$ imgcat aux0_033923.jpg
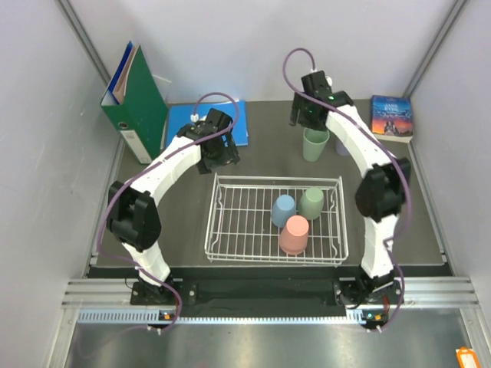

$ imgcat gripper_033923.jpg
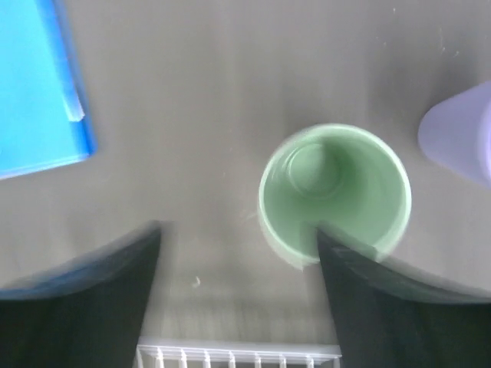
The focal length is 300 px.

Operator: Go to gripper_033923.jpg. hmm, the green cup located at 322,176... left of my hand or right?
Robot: From what I can see, right.
